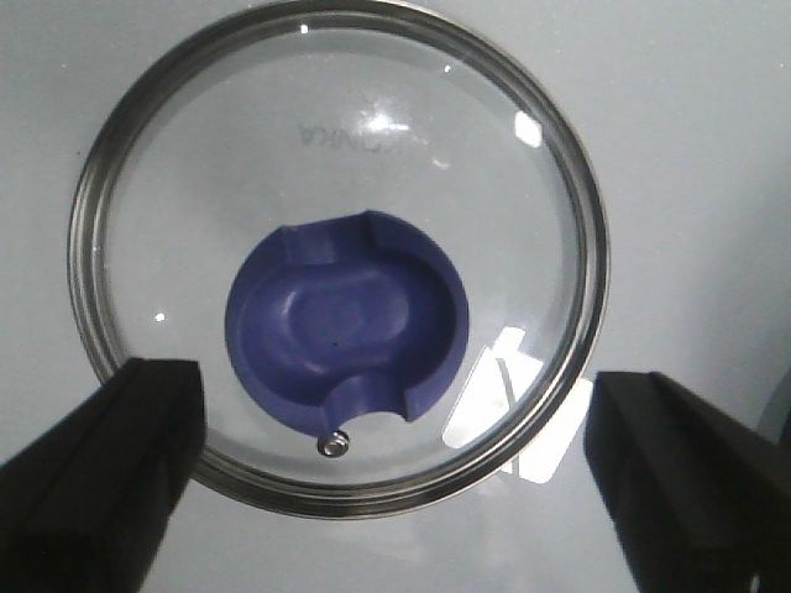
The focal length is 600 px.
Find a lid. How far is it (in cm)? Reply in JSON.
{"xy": [336, 203], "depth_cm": 20.0}
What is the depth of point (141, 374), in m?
0.10
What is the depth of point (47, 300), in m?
0.20
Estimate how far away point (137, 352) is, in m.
0.21
